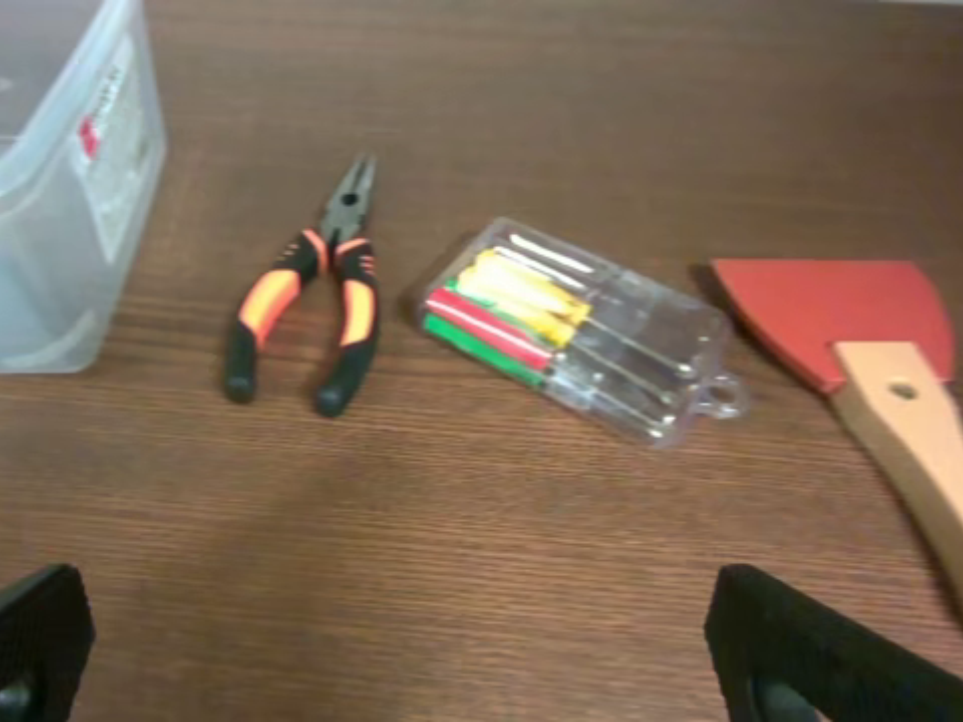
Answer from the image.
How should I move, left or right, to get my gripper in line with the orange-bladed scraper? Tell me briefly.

The orange-bladed scraper? right.

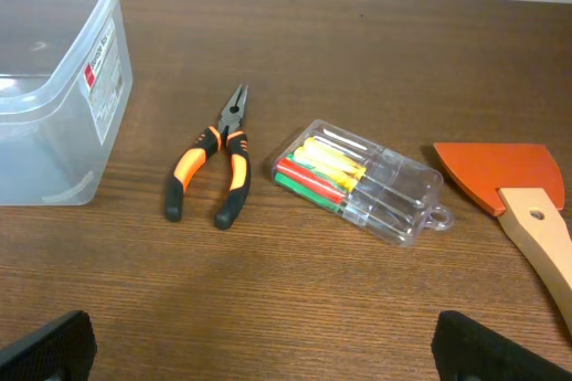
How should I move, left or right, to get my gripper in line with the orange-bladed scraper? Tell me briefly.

The orange-bladed scraper? right.

